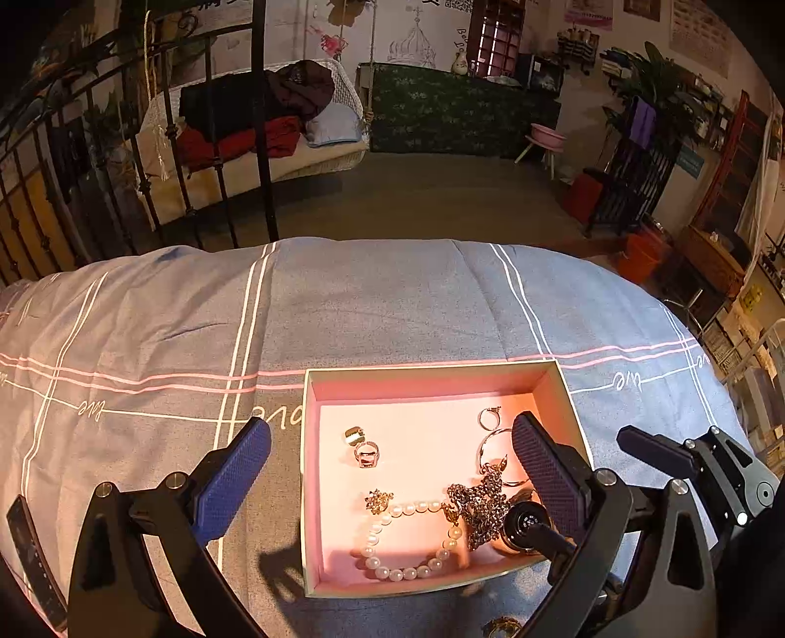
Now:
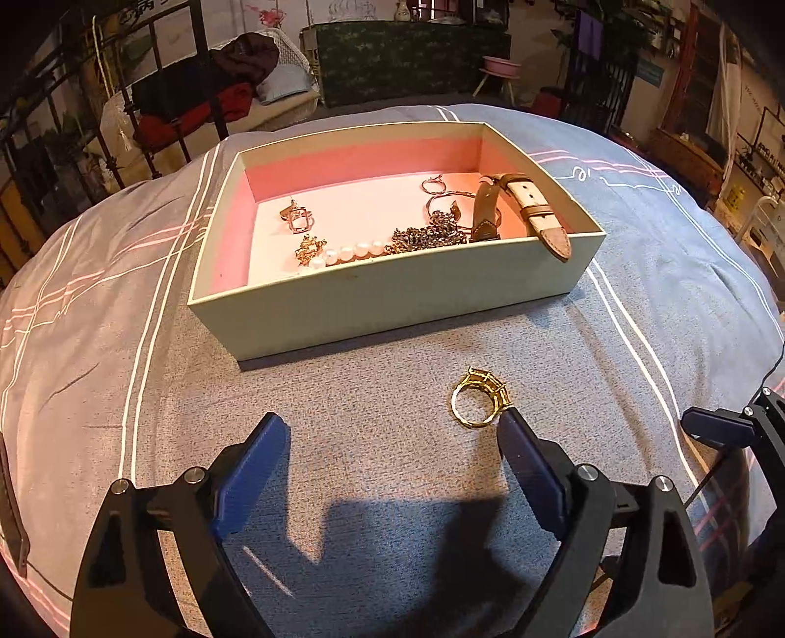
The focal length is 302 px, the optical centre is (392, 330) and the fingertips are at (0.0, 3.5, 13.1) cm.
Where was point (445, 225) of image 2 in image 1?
[493, 485]
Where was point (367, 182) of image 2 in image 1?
[430, 403]
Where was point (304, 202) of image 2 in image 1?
[371, 429]
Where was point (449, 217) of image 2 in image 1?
[497, 475]
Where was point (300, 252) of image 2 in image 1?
[369, 502]
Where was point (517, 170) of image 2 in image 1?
[567, 433]
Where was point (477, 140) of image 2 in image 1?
[539, 374]
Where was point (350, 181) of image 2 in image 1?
[415, 399]
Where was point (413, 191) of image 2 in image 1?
[471, 423]
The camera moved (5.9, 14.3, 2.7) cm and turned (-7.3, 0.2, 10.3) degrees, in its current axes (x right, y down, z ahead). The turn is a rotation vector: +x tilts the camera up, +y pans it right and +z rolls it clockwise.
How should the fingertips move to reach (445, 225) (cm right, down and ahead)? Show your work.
In image 1: (493, 485)
Lens distortion: too large to triangulate
Depth: about 18.4 cm
Right of the camera: about 3.5 cm
Down from the camera: about -6.8 cm
From the fingertips = (right, down, depth) - fingertips = (3.5, -6.8, 18.4) - (0.0, 3.5, 13.1) = (3.5, -10.3, 5.3) cm
Between the fingers? no
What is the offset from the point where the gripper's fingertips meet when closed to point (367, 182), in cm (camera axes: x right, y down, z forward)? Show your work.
In image 1: (430, 403)
Lens distortion: too large to triangulate
Depth: about 22.2 cm
Right of the camera: about -2.0 cm
Down from the camera: about -12.0 cm
From the fingertips = (right, down, depth) - fingertips = (-2.0, -12.0, 22.2) - (0.0, 3.5, 13.1) = (-2.0, -15.5, 9.1) cm
Between the fingers? no
